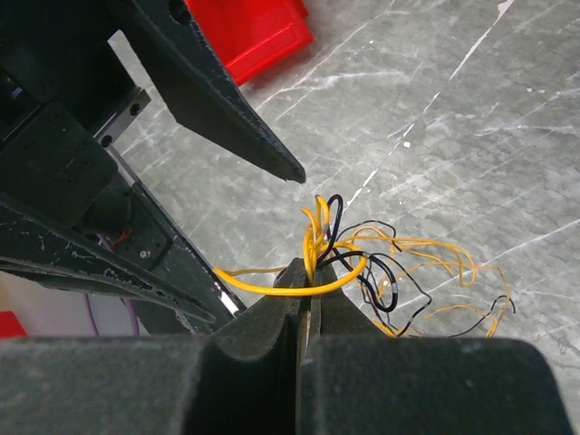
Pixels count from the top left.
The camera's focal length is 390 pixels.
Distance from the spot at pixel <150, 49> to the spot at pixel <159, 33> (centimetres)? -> 1.0 cm
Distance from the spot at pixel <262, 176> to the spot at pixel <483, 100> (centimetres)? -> 25.5 cm
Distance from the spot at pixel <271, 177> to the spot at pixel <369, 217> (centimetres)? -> 13.1 cm
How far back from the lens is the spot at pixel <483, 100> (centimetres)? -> 36.2 cm
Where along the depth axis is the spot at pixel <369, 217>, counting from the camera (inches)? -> 15.9 in
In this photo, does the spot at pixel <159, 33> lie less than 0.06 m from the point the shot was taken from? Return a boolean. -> false
